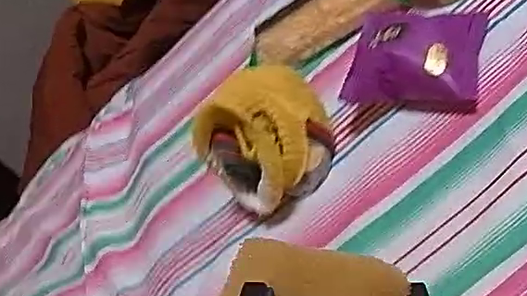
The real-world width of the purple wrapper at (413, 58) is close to 5.8 centimeters.
